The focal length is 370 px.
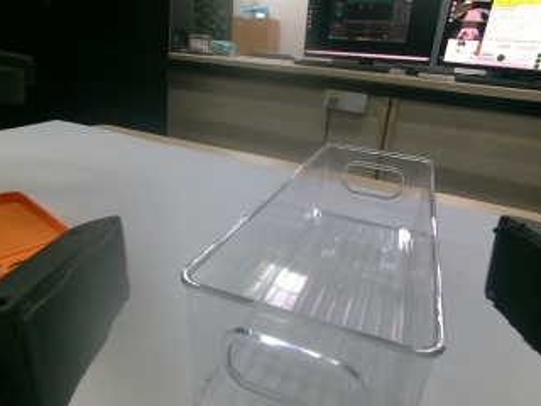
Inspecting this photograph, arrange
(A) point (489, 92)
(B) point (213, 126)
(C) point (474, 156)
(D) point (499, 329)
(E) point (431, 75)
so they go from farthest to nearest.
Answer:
(B) point (213, 126)
(E) point (431, 75)
(C) point (474, 156)
(A) point (489, 92)
(D) point (499, 329)

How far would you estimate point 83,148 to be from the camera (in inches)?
20.98

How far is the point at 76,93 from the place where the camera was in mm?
1510

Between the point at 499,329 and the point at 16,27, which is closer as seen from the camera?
the point at 499,329

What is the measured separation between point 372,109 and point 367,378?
1.461 meters

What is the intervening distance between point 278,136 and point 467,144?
767 millimetres

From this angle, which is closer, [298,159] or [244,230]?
[244,230]

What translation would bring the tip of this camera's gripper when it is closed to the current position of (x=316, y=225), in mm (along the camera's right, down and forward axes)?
(35, 16, 242)

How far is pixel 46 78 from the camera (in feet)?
4.604

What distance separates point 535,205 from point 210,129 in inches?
55.12

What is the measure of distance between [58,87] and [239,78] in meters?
0.713

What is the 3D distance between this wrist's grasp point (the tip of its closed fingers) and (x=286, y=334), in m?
0.046

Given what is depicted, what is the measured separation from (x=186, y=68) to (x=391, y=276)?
139.8 centimetres

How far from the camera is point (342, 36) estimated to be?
68.99 inches

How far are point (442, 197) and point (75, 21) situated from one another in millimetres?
1532

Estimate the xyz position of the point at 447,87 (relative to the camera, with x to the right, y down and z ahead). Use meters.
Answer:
(0.626, -0.411, 1.290)

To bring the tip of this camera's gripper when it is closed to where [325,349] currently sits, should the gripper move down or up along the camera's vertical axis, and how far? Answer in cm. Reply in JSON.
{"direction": "down", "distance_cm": 4.5}

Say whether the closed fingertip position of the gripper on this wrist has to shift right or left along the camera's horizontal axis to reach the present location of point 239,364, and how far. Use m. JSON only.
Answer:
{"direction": "left", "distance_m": 0.022}

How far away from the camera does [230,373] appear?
15.1 centimetres

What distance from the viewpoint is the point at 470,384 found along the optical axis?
7.76 inches

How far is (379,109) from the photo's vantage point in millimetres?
1461

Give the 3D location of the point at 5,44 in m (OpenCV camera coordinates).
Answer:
(-0.905, -0.541, 1.253)

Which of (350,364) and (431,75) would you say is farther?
(431,75)

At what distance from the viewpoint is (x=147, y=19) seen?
1331mm

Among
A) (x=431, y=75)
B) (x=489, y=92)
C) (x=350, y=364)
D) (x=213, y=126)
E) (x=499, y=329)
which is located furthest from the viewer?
(x=213, y=126)

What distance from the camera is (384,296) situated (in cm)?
26.3

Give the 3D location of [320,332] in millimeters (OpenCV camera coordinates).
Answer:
(17, 45, 127)
